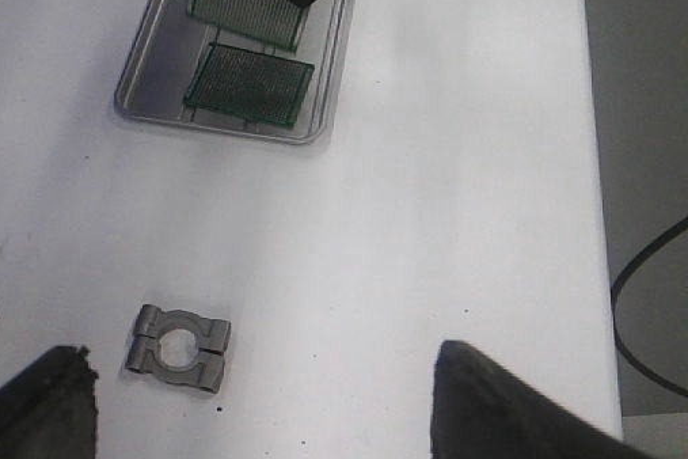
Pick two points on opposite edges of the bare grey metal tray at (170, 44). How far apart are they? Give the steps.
True size ~ 15.1 cm
Edges: (141, 24), (341, 67)
Size in the image = sqrt((341 - 141)**2 + (67 - 24)**2) = 205 px
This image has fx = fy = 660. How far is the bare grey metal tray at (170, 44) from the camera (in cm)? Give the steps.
Distance = focal length * true size / size in the image = 660 * 15.1 / 205 = 48.6 cm
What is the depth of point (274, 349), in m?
0.38
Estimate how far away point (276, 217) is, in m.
0.42
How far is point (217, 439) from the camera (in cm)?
35.4
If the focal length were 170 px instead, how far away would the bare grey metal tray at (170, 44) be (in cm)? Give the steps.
Distance = focal length * true size / size in the image = 170 * 15.1 / 205 = 12.5 cm
